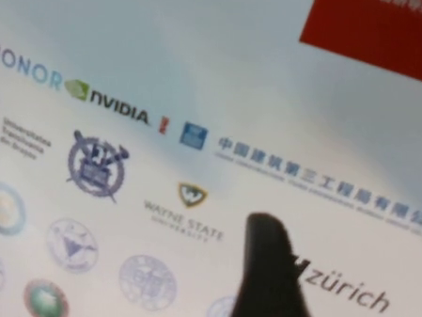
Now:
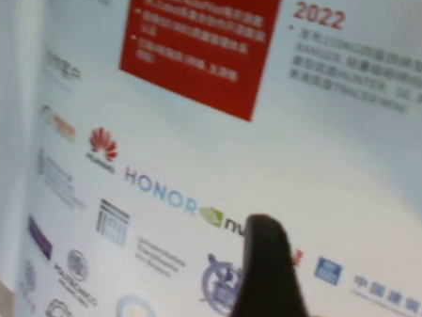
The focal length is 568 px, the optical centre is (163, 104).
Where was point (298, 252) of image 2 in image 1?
[164, 120]
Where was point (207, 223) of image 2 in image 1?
[72, 97]
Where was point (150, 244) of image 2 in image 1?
[17, 125]
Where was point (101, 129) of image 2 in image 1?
out of view
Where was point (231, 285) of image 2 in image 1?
[97, 161]
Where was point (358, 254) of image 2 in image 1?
[224, 118]
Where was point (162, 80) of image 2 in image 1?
out of view
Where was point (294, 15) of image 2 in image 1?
out of view
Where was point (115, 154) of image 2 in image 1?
out of view
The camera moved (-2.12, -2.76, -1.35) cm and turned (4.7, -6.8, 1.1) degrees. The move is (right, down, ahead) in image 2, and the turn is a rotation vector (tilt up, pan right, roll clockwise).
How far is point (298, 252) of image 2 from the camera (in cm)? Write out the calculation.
Same point in image 1: (164, 120)
Lens distortion: small
Corrected for the turn = (164, 120) rotated by (-4.7, 6.8, -1.1) degrees = (233, 167)
Parallax in y = 167 - 252 = -85 px
Pixels from centre = 167 - 104 = 63 px
Depth = (focal length × move down - pixels from centre × move ahead) / parallax = (568 × (-2.76) - 63 × (-1.35)) / (-85) = (-1567.68 - (-85.05)) / (-85) = -1482.63 / (-85) = 17.4 cm
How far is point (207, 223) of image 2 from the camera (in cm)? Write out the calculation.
Same point in image 1: (72, 97)
Lens distortion: small
Corrected for the turn = (72, 97) rotated by (-4.7, 6.8, -1.1) degrees = (140, 145)
Parallax in y = 145 - 223 = -78 px
Pixels from centre = 145 - 104 = 41 px
Depth = (focal length × move down - pixels from centre × move ahead) / parallax = (568 × (-2.76) - 41 × (-1.35)) / (-78) = (-1567.68 - (-55.35)) / (-78) = -1512.33 / (-78) = 19.4 cm
